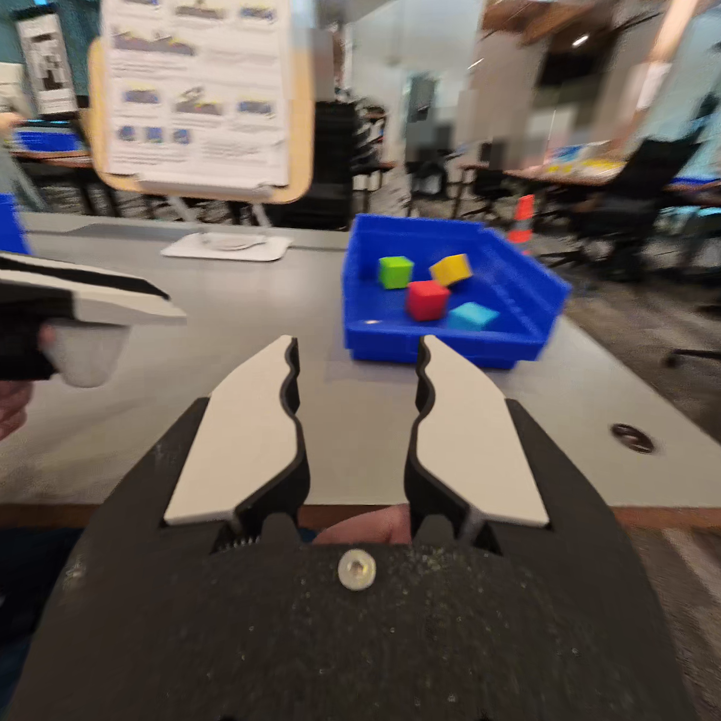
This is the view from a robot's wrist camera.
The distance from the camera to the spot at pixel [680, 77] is 455.9 cm.
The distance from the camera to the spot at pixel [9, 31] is 400.4 cm.
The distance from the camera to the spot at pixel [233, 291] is 47.0 cm.
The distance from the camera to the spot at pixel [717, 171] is 258.6 cm.
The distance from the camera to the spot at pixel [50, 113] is 113.8 cm.
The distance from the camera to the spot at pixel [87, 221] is 74.5 cm.
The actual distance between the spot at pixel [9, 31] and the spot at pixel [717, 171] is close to 829.7 cm.
